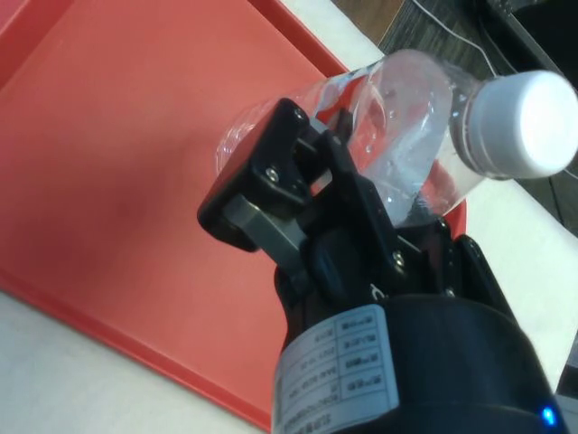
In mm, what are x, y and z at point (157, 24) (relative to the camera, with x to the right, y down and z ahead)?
(-86, -131, 358)

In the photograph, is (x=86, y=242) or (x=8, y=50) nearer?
(x=8, y=50)

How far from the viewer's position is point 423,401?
0.105m

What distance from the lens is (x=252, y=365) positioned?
15.47 inches

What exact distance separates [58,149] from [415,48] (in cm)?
133.0

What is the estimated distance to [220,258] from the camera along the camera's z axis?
0.380 metres

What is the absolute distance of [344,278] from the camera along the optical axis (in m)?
0.139

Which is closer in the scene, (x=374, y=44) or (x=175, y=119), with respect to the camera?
(x=175, y=119)

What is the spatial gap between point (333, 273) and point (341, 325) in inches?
0.77

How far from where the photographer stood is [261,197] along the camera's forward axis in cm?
14.8

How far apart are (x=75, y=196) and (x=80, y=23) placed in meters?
0.104

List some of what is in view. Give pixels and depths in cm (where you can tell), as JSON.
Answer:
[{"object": "tray", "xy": [108, 136], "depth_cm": 34.3}, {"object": "bottle", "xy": [406, 117]}]

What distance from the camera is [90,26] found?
0.338 metres

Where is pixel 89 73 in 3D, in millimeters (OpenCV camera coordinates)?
(-123, -93, 337)

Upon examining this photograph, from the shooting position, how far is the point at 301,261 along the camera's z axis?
0.149 m

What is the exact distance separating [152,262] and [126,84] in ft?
0.374

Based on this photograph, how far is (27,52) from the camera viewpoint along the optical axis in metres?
0.318

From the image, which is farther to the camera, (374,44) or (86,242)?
(374,44)
